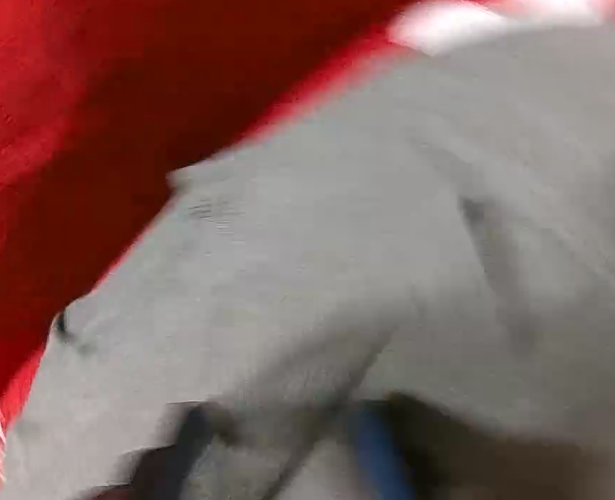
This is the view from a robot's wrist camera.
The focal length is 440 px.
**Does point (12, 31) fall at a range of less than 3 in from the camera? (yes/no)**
no

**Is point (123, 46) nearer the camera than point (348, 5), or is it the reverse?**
The nearer one is point (123, 46).

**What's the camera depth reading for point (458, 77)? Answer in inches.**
Around 5.9 in.

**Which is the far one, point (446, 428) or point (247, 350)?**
Point (247, 350), it's more distant.

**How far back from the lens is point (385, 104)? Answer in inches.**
Its depth is about 6.4 in.

